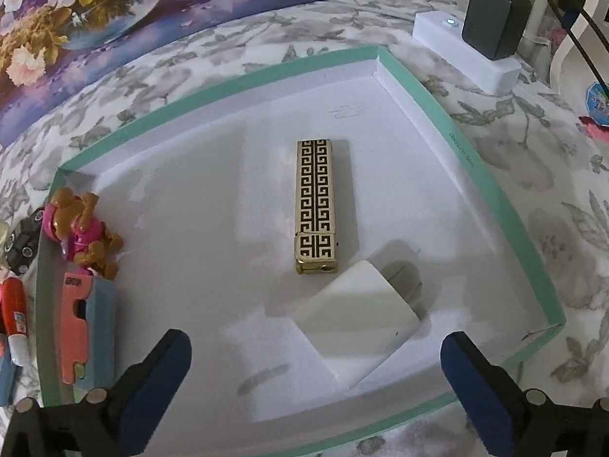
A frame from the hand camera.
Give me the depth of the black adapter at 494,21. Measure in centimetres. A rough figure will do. Approximately 16 centimetres.
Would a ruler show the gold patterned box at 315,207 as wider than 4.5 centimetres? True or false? false
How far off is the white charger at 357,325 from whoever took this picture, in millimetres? Around 119 millimetres.
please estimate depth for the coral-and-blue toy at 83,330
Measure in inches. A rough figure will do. 5 inches.
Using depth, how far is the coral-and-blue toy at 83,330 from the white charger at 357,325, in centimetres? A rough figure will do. roughly 15 centimetres
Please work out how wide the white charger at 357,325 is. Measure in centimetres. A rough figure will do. The white charger at 357,325: about 4 centimetres.
